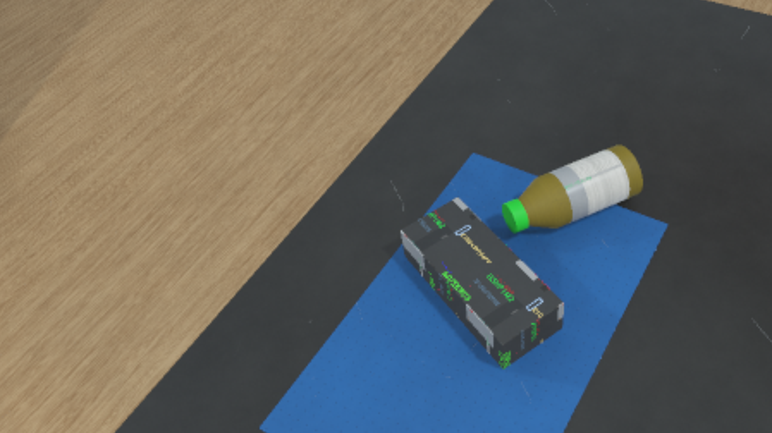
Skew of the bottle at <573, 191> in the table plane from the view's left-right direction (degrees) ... 22 degrees
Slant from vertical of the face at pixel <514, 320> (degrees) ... 90 degrees
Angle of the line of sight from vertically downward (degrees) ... 41 degrees
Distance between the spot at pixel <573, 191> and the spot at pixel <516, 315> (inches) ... 5.6 in
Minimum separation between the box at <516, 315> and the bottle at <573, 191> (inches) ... 1.0 in
